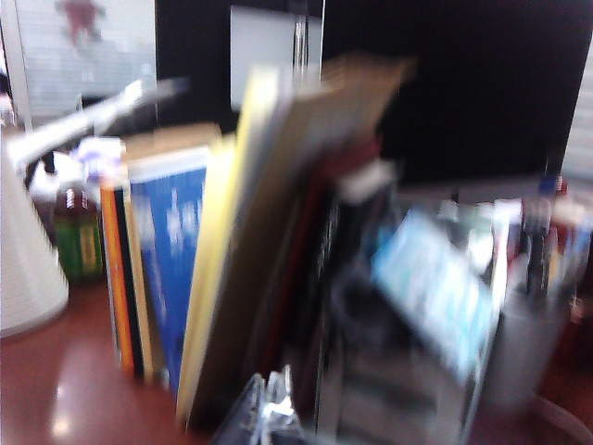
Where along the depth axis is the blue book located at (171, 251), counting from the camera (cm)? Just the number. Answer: 39.8
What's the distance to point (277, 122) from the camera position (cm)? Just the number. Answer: 27.2
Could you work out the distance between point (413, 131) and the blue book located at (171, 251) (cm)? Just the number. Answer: 51.2
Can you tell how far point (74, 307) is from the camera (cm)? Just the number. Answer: 59.4
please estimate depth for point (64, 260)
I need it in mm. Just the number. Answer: 614
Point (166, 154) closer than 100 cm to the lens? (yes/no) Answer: yes
